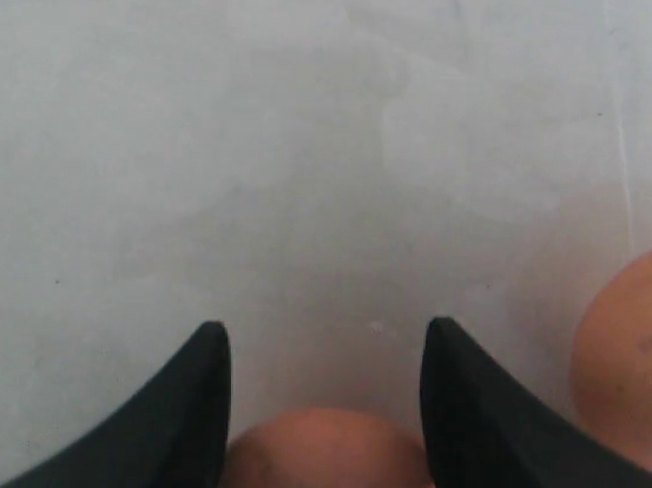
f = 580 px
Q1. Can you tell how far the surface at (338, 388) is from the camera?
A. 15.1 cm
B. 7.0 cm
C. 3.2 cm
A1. A

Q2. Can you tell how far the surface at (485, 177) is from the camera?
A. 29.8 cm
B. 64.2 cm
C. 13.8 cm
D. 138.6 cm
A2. C

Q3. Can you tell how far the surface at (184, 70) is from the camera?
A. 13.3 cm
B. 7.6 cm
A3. A

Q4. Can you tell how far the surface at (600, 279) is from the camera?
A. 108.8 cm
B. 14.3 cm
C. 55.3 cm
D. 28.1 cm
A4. B

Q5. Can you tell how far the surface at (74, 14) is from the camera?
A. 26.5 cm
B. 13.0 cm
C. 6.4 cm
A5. B

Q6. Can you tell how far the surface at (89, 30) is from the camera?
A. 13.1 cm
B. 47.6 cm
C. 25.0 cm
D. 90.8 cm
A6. A

